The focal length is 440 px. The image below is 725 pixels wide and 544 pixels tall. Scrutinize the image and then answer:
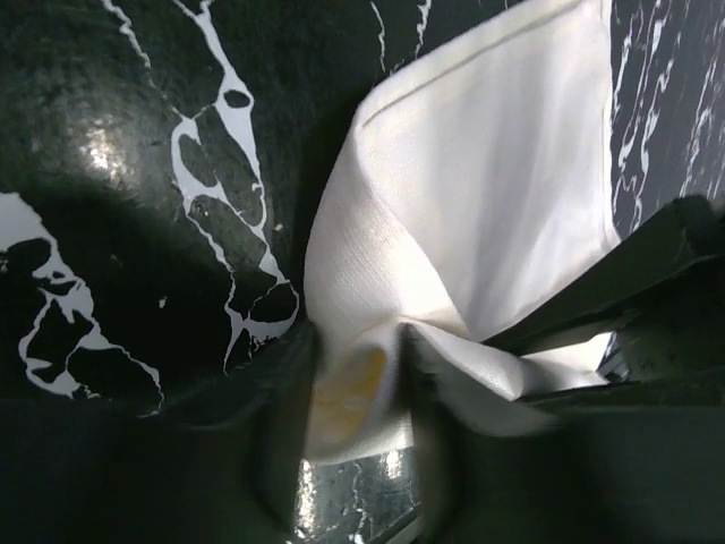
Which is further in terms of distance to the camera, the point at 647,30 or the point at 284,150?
the point at 647,30

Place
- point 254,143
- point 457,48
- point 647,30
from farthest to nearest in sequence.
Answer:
1. point 647,30
2. point 457,48
3. point 254,143

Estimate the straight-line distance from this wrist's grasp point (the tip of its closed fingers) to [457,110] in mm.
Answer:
94

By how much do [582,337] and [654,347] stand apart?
2.6cm

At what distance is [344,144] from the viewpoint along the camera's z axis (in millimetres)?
140

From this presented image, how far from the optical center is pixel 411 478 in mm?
226

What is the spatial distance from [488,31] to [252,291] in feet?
0.45

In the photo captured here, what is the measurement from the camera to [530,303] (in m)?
0.26

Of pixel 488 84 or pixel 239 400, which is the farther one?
pixel 488 84

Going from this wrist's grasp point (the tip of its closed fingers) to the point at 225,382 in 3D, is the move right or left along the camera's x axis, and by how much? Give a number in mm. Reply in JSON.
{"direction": "left", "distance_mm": 27}

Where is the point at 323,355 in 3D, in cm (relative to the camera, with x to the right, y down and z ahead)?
(-1.3, 2.6, 14.4)

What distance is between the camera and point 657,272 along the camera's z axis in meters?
0.14

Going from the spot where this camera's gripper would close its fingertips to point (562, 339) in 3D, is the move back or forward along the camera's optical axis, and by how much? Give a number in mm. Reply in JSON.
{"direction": "forward", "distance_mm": 36}

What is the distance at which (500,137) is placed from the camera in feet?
0.63

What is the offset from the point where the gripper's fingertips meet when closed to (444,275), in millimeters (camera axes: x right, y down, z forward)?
(37, -19, 42)

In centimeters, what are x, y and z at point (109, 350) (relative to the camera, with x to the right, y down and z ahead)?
(-6.5, 1.9, 11.1)

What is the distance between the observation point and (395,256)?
0.14 metres

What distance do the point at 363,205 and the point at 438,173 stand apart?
0.05 metres

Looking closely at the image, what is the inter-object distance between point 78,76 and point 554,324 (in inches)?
6.65

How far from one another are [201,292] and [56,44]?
0.212 feet

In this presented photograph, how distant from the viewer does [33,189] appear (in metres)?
0.09

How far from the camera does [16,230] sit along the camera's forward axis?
0.09m

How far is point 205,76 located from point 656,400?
0.16 meters

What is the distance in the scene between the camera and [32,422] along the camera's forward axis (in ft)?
0.11

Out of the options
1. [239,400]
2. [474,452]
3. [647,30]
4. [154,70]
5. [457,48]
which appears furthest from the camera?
[647,30]

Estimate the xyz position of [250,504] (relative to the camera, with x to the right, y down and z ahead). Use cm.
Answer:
(-1.8, 3.6, 6.9)

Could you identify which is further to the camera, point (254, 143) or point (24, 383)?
point (254, 143)
